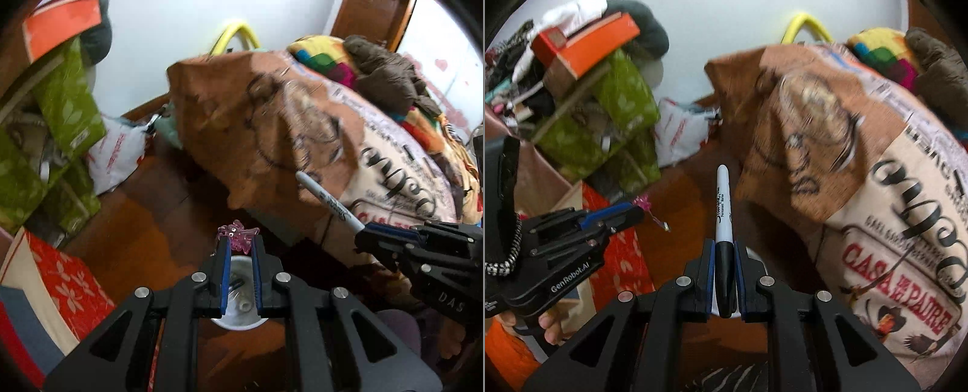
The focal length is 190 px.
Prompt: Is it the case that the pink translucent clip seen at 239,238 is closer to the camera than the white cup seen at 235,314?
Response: yes

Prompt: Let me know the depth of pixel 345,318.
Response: about 4.9 centimetres

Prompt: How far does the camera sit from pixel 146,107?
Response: about 89.8 centimetres

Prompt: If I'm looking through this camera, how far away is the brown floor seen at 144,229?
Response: about 60.2 centimetres

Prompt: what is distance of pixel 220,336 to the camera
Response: about 46.0 centimetres

